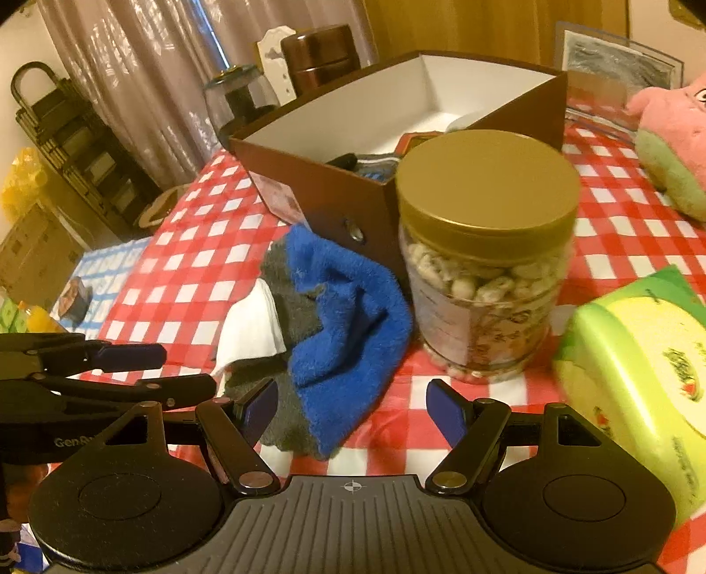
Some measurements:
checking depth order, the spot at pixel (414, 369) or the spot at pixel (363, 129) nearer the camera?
the spot at pixel (414, 369)
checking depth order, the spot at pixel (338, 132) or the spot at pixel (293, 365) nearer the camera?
the spot at pixel (293, 365)
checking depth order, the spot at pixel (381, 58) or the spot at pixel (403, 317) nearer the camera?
the spot at pixel (403, 317)
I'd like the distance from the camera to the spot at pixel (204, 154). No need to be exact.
about 1.61 m
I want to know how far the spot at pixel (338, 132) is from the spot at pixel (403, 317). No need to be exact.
about 0.30 m
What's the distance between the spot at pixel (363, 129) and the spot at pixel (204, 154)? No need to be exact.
about 1.59 m
